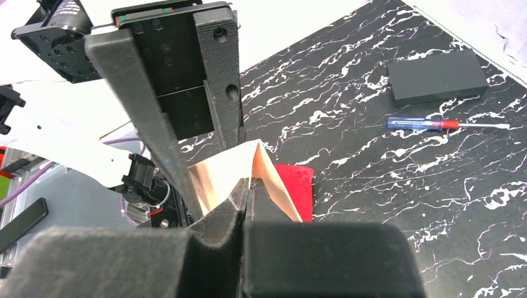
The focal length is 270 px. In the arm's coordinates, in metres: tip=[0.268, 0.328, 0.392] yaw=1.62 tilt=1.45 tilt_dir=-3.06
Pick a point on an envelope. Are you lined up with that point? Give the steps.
Envelope: pixel (244, 161)
Spot straight below the gripper: (249, 183)
Gap right in the picture ≈ 0.000 m
Gap up in the picture ≈ 0.007 m
Picture right, in the arm's axes = (cos(yaw), sin(yaw)) = (cos(1.62), sin(1.62)) = (-0.049, 0.999)
Picture up, in the arm's axes = (-sin(yaw), cos(yaw)) = (-0.999, -0.049)
Move = gap right × picture right + gap up × picture up = 0.000 × (-0.049, 0.999) + 0.007 × (-0.999, -0.049) = (-0.007, 0.000) m
New position = tip + move = (0.268, 0.328) + (-0.007, 0.000) = (0.261, 0.328) m
Distance to move = √((-0.007)² + 0.000²) = 0.007 m
Lined up (within 0.02 m)? 0.007 < 0.02, so yes
